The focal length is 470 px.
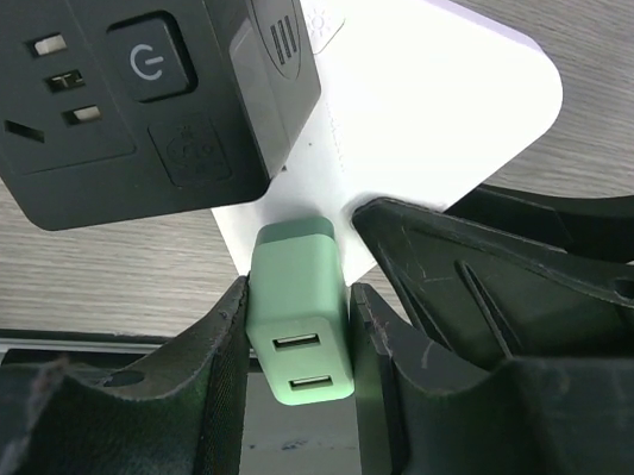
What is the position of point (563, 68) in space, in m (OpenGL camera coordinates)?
(0.127, 0.087, -0.238)

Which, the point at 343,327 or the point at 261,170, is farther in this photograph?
the point at 343,327

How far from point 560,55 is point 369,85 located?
0.155 meters

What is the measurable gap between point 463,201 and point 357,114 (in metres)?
0.065

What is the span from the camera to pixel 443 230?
0.480ft

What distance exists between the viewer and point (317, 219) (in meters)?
0.156

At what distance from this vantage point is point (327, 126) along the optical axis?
143 millimetres

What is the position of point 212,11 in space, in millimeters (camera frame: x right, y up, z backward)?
(-17, 37, -76)

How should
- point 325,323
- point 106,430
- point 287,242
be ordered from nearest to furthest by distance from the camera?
point 106,430 → point 325,323 → point 287,242

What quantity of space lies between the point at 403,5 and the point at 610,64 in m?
0.182

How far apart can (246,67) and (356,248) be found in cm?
9.3

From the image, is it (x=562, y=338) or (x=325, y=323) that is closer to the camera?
(x=325, y=323)

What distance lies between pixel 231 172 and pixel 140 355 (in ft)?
0.613

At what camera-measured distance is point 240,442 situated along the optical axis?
0.390 ft

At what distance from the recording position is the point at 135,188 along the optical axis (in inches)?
3.72

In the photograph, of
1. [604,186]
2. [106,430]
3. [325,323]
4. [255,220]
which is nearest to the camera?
[106,430]

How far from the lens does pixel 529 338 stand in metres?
0.148

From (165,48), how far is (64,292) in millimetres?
178

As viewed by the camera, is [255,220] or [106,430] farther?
[255,220]

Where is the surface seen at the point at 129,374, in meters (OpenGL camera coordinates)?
(-0.031, -0.023, -0.077)

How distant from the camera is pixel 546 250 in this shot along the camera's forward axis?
138mm

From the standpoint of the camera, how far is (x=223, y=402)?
0.293ft

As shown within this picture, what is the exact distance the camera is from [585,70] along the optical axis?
24.2cm
